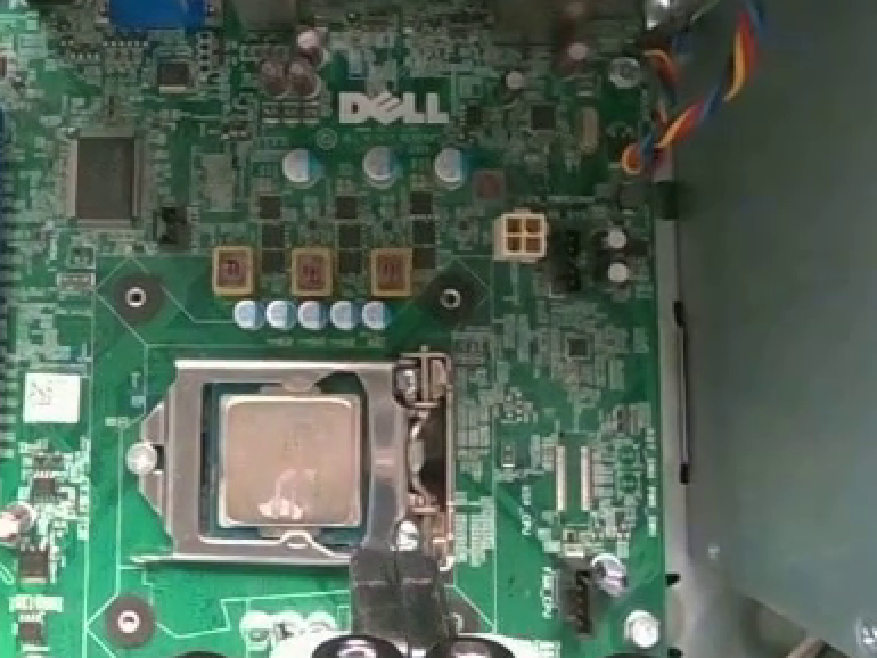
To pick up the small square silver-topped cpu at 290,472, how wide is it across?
3.0 centimetres
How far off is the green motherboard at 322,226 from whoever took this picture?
20.6 centimetres
